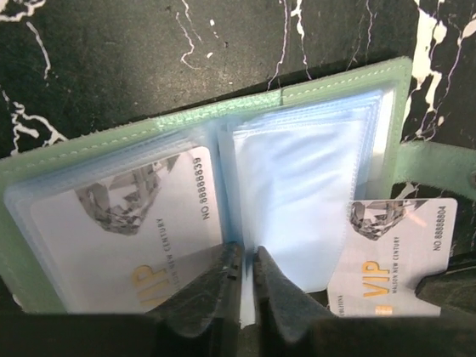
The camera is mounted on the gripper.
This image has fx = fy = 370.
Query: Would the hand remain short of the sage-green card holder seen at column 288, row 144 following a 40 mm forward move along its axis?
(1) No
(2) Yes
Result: (1) No
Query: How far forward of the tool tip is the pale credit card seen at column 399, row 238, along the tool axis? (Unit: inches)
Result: 0.3 in
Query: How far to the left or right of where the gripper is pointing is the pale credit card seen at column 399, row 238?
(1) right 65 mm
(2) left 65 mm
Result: (1) right 65 mm
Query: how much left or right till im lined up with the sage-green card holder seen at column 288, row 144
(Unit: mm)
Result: Right 15 mm
